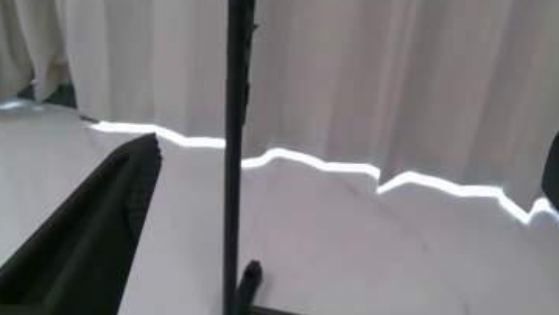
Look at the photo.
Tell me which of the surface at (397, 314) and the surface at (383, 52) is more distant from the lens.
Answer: The surface at (383, 52)
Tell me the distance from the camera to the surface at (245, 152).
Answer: Around 1.55 metres
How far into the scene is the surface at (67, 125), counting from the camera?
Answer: Around 1.61 metres
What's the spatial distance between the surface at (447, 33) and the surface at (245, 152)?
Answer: Around 0.67 metres
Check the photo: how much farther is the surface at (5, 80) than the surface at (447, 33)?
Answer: Around 0.30 metres
